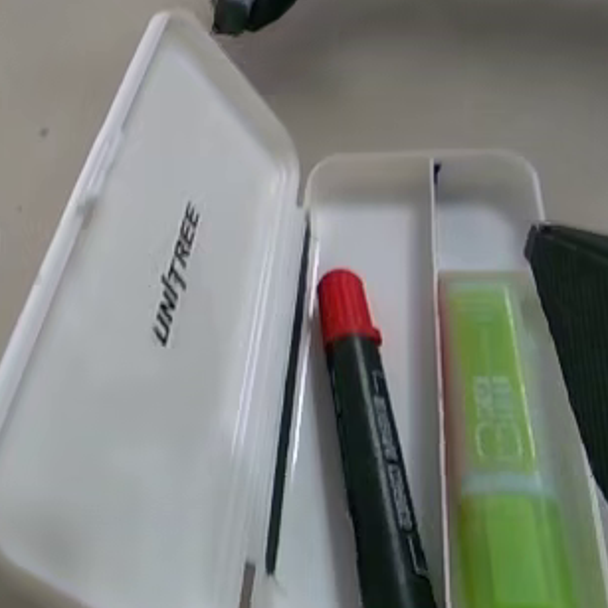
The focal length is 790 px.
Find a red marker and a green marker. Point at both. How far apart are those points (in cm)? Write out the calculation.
Red marker: pixel (375, 466), depth ≈ 21.9 cm
Green marker: pixel (494, 458), depth ≈ 22.2 cm
Gap across the image ≈ 3.5 cm
Depth gap = 22.2 - 21.9 = 0.3 cm
Straight-line distance = sqrt(gap across the image^2 + depth gap^2) = sqrt(3.5^2 + 0.3^2) = 3.5 cm
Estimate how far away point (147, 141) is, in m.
0.23
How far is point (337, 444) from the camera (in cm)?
23.9
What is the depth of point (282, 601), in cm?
20.6
